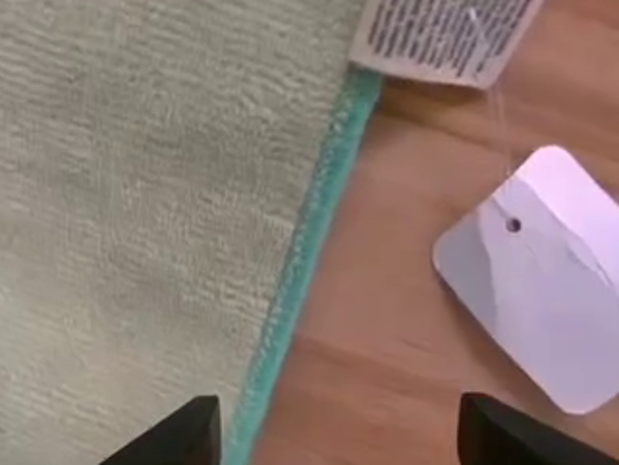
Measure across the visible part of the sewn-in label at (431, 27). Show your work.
Physical span ≈ 3.1 cm
Edges: (357, 27), (527, 27)
Span in the image = 527 − 357 = 170 px
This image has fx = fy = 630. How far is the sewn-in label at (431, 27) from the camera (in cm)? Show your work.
Distance from the camera = focal length × physical span ÷ span in the image = 630 × 3.1 ÷ 170 = 11.5 cm
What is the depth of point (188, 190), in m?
0.133
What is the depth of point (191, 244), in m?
0.137
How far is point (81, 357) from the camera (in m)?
0.152
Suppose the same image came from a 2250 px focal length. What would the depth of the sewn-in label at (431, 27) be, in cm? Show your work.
Distance from the camera = focal length × physical span ÷ span in the image = 2250 × 3.1 ÷ 170 = 41.0 cm
